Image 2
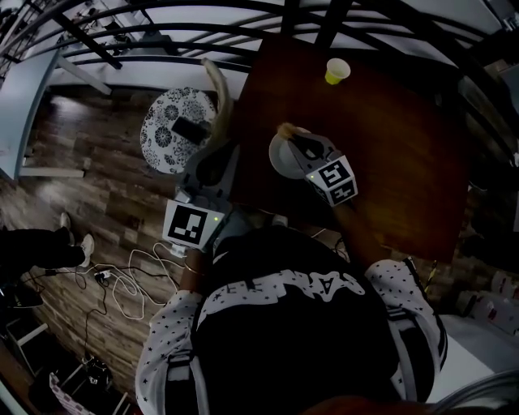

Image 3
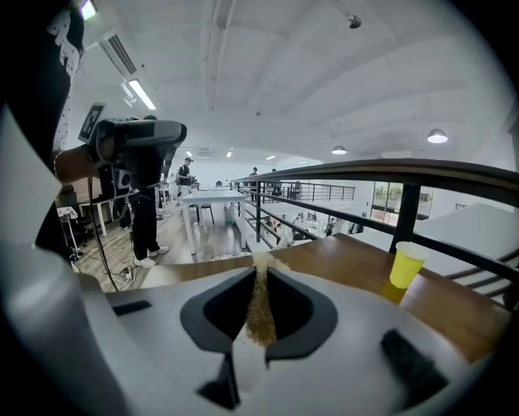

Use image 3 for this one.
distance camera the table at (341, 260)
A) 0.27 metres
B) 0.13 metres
A
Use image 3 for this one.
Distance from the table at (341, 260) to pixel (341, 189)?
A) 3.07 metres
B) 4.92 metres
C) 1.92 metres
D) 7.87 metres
D
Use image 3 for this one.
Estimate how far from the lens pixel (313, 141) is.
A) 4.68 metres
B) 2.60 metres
A
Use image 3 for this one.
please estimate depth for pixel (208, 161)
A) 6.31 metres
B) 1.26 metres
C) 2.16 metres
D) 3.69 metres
A
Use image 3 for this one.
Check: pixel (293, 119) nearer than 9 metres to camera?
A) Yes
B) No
A
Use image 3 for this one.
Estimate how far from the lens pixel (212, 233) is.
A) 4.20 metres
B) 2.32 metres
B
